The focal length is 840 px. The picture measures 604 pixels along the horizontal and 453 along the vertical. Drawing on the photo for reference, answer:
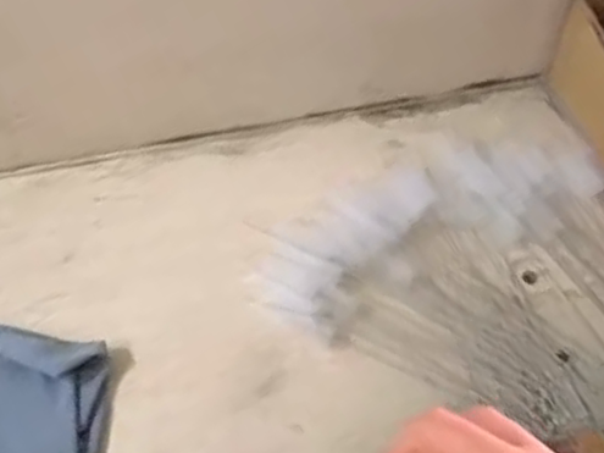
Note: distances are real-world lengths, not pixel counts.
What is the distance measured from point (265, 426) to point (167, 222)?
0.566 feet

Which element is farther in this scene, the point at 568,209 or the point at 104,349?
the point at 568,209

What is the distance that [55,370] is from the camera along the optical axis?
52.7 cm

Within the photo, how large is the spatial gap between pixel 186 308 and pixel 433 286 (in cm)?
17.2

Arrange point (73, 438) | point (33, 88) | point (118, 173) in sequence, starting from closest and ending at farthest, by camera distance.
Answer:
point (73, 438)
point (33, 88)
point (118, 173)

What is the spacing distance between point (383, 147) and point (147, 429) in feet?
0.941

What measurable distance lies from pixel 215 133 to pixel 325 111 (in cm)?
9.2

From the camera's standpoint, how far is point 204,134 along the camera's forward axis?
660 millimetres

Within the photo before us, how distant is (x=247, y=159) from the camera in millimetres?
654

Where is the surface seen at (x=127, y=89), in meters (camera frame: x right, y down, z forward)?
(-0.129, -0.101, 0.620)

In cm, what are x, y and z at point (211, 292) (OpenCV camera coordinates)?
(-6.3, 4.6, 58.1)

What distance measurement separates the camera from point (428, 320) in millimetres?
569

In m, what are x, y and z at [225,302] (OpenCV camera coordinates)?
(-0.053, 0.052, 0.577)

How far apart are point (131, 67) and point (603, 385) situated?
0.391 meters

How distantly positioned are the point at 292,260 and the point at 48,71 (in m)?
0.219

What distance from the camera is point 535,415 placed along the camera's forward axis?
1.741 ft

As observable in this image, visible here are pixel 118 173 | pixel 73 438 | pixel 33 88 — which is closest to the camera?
pixel 73 438

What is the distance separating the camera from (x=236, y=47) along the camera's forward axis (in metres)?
0.636

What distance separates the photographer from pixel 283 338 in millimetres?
560

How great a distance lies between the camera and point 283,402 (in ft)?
1.778

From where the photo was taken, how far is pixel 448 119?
2.160 feet
